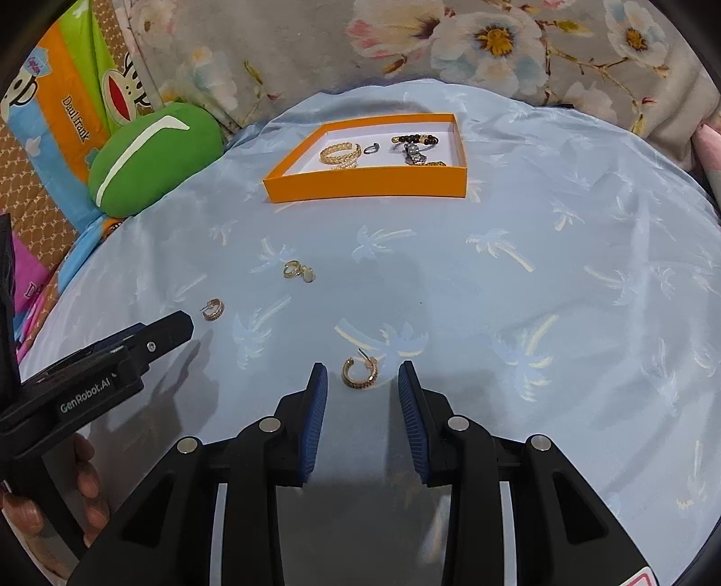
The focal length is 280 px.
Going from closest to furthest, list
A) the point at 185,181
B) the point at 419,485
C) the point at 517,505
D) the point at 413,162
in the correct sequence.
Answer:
the point at 517,505 < the point at 419,485 < the point at 413,162 < the point at 185,181

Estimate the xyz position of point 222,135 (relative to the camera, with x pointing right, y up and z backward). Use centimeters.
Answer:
(-33.5, 39.9, -51.9)

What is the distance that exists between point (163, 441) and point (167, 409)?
2.2cm

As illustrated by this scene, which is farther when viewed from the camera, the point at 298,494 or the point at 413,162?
the point at 413,162

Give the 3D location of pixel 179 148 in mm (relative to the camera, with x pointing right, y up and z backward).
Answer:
(-394, 331, -436)

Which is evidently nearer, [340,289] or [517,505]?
[517,505]

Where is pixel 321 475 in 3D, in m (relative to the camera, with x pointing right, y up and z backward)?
(-0.018, -0.077, -0.106)

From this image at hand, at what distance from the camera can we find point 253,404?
5.29 inches

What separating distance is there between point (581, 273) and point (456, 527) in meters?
0.185

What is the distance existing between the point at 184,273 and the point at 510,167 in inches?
14.30

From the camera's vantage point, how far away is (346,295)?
0.575ft

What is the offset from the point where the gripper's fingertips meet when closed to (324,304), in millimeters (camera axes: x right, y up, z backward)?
(-25, 36, -44)

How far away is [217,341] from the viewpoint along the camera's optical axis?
0.167 m

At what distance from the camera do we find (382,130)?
37.2 centimetres

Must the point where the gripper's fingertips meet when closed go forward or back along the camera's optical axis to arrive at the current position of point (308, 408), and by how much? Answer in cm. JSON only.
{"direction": "back", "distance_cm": 4.0}

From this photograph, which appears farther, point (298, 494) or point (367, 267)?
point (367, 267)

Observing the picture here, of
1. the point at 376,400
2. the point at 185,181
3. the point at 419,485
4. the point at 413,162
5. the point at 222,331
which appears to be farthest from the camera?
the point at 185,181

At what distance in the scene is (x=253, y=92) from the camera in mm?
448

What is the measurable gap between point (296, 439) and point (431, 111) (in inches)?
17.83

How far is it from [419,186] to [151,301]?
27.6 centimetres

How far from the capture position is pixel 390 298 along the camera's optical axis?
0.168m

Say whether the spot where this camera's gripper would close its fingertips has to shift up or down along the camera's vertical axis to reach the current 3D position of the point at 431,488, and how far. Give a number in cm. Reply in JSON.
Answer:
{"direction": "down", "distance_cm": 4.1}

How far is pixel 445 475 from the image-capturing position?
0.063m

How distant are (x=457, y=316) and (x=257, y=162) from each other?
15.64 inches

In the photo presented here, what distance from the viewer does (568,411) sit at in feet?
0.330

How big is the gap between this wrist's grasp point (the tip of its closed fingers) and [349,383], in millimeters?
10

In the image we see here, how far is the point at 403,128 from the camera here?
36.1 centimetres
